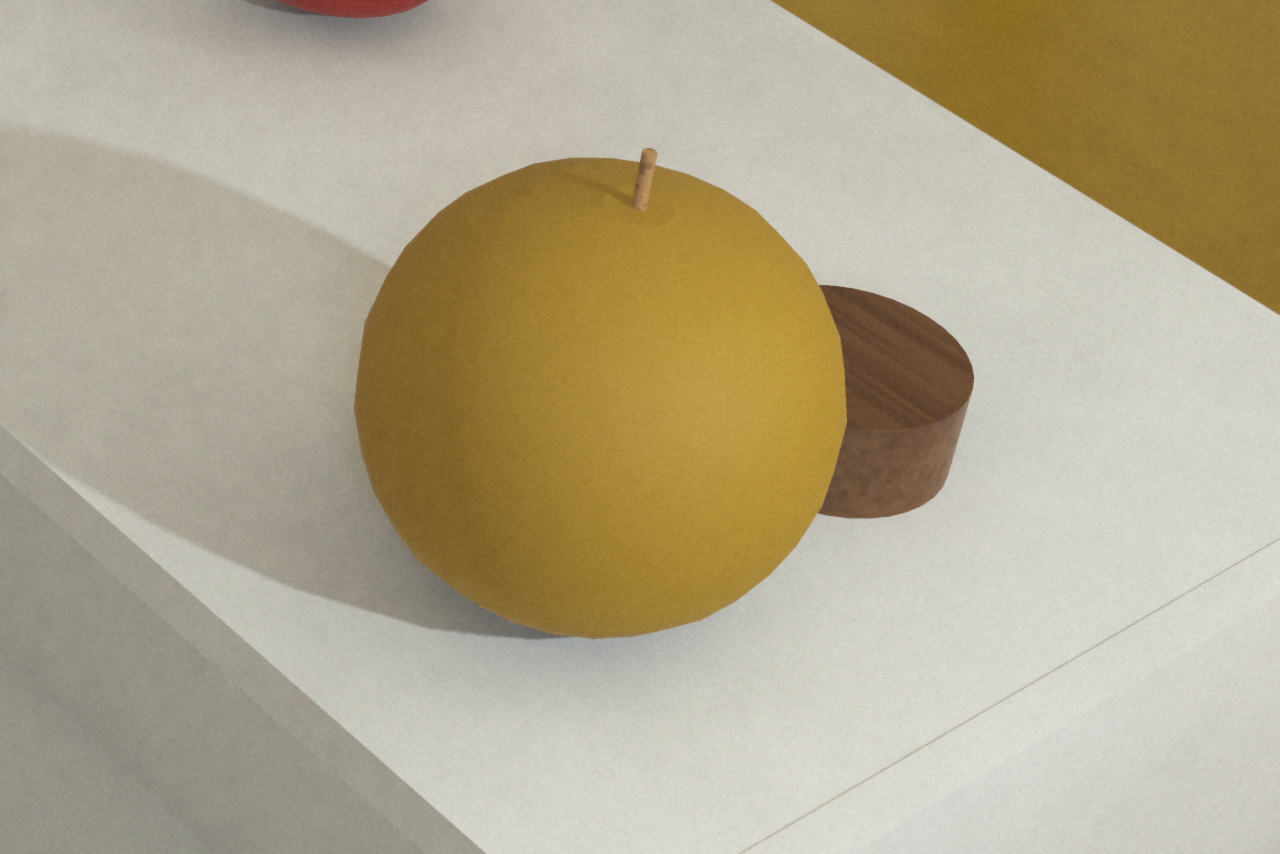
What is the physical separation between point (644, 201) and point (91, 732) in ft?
0.91

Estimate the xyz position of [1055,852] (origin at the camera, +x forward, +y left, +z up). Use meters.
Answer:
(0.545, -0.075, -0.077)

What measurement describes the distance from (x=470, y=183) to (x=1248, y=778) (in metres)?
0.20

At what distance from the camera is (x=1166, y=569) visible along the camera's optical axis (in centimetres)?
55.8

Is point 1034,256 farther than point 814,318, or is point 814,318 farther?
point 1034,256

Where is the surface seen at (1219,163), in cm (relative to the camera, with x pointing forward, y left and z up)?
(274.1, -52.7, 24.0)

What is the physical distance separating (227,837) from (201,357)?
0.503 ft

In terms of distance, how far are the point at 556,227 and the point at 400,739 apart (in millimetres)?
86

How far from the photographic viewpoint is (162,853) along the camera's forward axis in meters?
0.68

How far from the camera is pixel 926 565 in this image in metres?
0.55

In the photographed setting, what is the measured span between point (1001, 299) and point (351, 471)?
15.7 cm

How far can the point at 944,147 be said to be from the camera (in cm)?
67.4

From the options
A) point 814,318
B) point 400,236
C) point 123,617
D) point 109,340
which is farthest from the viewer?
point 123,617

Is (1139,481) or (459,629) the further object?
(1139,481)

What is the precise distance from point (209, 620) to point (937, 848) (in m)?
0.13

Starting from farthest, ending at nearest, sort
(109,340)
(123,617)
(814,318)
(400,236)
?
(123,617) → (400,236) → (109,340) → (814,318)

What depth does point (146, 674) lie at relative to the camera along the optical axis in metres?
0.68

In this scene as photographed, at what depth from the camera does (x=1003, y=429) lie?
58.7cm

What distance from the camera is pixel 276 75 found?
64.9cm

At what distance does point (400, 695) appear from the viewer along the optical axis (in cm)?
49.4

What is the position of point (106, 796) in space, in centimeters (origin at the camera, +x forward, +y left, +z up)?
(68.8, 12.2, -8.4)

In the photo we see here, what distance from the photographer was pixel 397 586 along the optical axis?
516 mm
